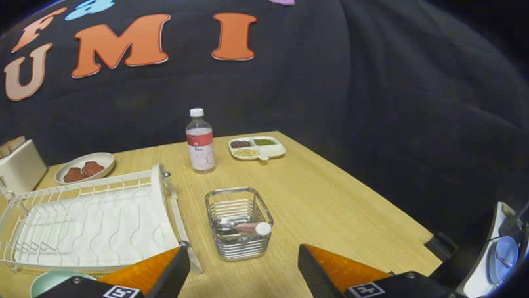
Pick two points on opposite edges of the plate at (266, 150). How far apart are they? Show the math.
Real size: about 16.5 cm
Edge pixels: (228, 147), (284, 147)
Size in the image = 284 - 228 = 56 px
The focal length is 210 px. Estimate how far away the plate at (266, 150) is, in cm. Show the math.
Depth = focal length * real size / size in the image = 210 * 16.5 / 56 = 61.9 cm
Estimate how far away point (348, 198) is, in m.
0.429
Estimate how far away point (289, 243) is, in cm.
32.8
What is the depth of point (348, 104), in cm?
84.3
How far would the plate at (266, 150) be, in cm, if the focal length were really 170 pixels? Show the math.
Depth = focal length * real size / size in the image = 170 * 16.5 / 56 = 50.1 cm
